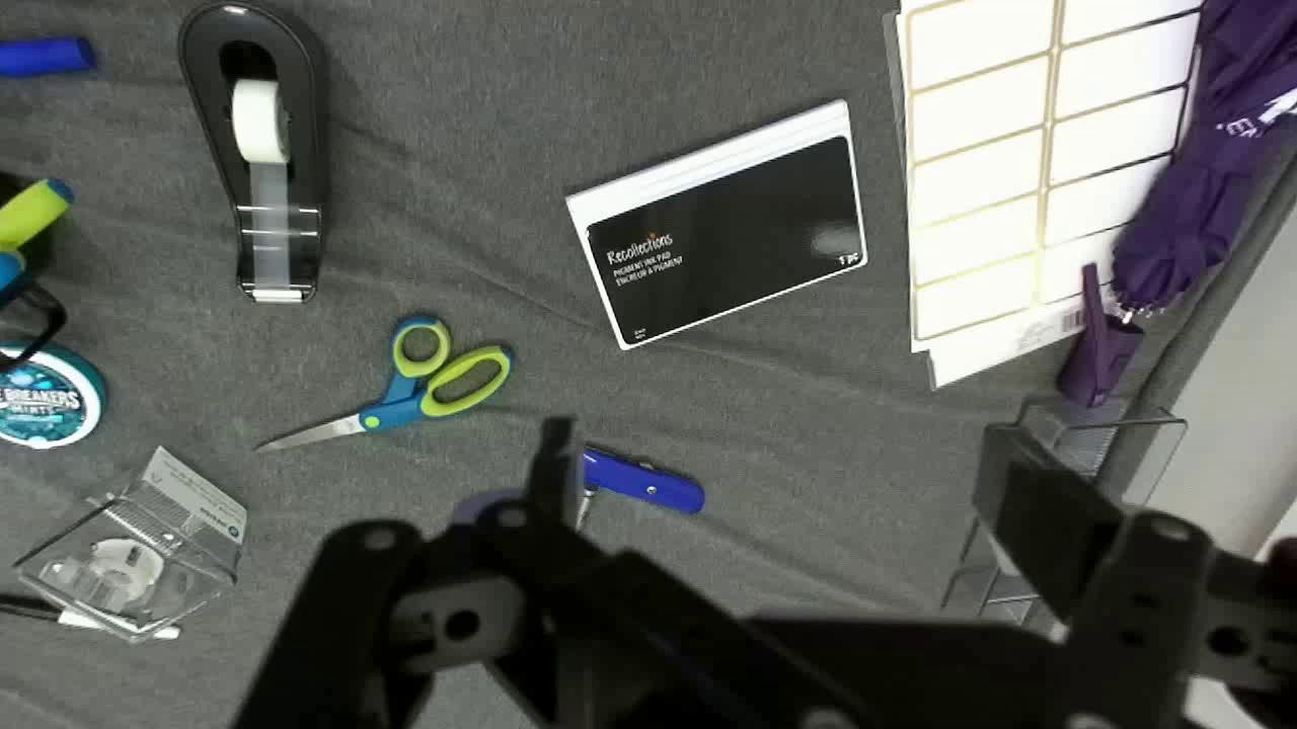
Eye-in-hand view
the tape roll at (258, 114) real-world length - 1.6 inches.
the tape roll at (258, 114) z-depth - 15.0 inches.
